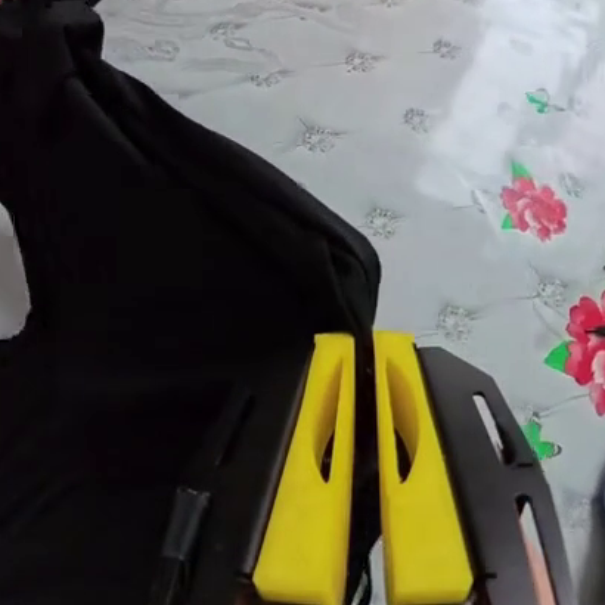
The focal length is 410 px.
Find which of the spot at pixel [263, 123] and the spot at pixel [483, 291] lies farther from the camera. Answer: the spot at pixel [263, 123]
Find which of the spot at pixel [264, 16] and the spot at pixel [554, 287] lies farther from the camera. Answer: the spot at pixel [264, 16]
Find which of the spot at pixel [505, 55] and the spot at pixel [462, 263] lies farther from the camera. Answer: the spot at pixel [505, 55]
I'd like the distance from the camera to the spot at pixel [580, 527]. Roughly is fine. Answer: 404 millimetres
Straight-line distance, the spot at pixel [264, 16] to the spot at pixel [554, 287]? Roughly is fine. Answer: 657 millimetres
